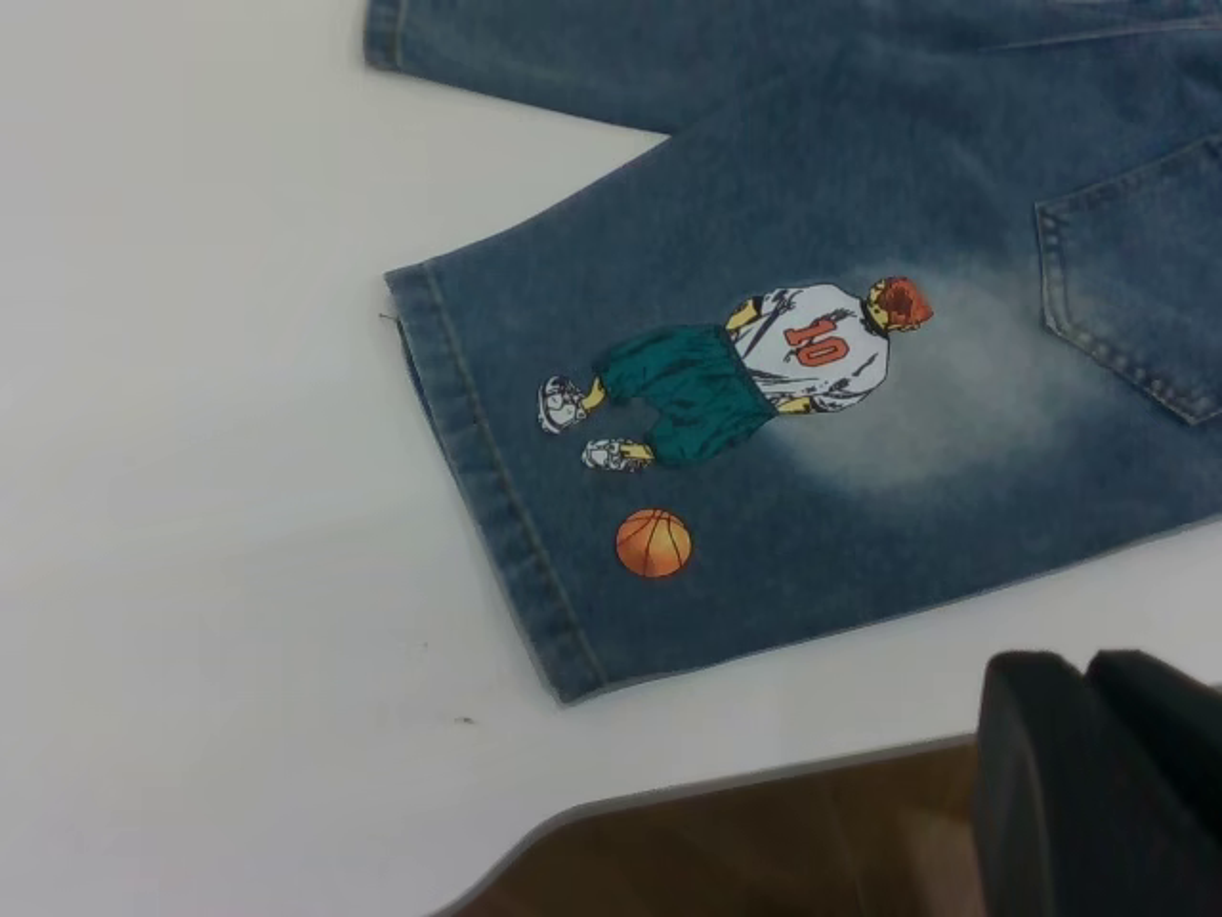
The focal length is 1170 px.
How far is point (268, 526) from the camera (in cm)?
40.9
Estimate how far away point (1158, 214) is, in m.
0.459
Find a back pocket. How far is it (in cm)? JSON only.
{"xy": [1131, 247], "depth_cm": 45.3}
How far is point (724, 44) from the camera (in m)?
0.487
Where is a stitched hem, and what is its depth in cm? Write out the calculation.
Location: (447, 392)
Edges: (463, 494), (509, 475)
Span in pixels = √((509 - 463)² + (494 - 475)²) = 50 px
Physical span ≈ 1.7 cm
Distance = focal length × physical span / span in pixels = 1170 × 1.7 / 50 = 39.8 cm
